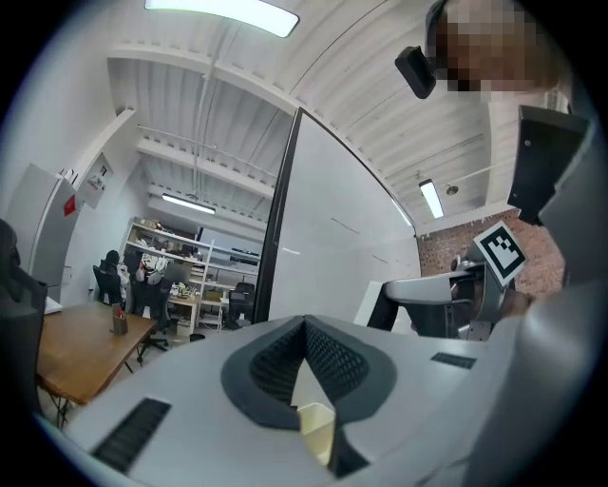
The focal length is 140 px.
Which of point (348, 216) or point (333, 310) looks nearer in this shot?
point (333, 310)

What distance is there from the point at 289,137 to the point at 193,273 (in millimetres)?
3829

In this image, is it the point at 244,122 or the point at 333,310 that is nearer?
the point at 333,310

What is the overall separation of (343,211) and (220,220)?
4.70m

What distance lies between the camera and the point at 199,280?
2.97m

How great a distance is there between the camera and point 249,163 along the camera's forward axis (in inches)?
89.41

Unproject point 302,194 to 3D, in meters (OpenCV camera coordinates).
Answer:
(-0.007, -0.110, 0.318)

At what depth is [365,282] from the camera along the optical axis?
0.40m

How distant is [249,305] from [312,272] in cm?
279.2

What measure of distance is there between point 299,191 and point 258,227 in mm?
4525

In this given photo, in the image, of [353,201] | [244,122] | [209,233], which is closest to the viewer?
[353,201]

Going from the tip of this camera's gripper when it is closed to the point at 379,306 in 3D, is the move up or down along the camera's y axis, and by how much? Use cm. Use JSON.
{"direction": "down", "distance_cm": 2.4}

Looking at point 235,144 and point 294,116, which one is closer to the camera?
point 294,116

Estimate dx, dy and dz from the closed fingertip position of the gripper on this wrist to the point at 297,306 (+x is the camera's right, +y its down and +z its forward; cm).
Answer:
(-2.2, 6.6, 14.1)

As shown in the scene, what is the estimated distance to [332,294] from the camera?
0.31m

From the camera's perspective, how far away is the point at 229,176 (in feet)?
7.76

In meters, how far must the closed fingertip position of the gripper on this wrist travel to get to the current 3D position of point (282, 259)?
0.15

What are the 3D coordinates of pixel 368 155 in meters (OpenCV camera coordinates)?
(0.982, -1.367, 1.950)

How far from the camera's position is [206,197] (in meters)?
3.34

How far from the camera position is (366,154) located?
76.26 inches

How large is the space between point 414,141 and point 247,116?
7.762ft

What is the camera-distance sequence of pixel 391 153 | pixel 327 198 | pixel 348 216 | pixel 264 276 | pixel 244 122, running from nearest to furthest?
pixel 264 276
pixel 327 198
pixel 348 216
pixel 244 122
pixel 391 153

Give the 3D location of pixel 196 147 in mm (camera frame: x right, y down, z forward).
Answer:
(-1769, -1529, 1732)

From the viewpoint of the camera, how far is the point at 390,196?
0.81 meters

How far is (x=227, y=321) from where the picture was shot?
225.2 centimetres

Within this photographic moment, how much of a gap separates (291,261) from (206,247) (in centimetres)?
410.0

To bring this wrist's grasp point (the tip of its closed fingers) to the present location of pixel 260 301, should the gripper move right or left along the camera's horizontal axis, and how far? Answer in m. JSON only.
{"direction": "left", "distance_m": 0.080}
